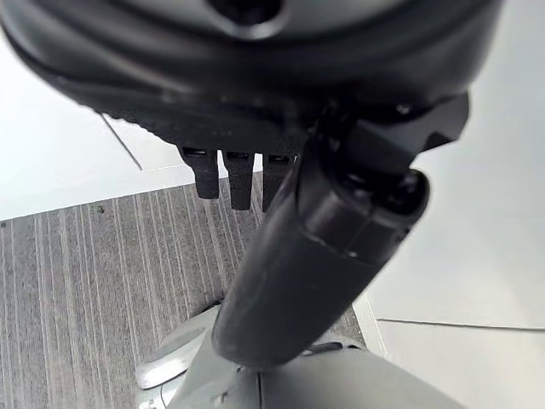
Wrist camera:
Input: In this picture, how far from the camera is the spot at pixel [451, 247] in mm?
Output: Approx. 283 millimeters.
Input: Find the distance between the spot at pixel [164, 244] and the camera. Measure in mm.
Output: Approx. 609 millimeters.
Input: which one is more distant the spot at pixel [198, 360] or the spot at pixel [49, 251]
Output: The spot at pixel [49, 251].
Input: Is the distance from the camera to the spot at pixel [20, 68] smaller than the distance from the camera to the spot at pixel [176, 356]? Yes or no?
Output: No.
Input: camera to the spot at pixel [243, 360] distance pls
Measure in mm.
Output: Approx. 83 millimeters.
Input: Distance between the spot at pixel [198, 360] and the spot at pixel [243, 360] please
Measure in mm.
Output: Approx. 130 millimeters.
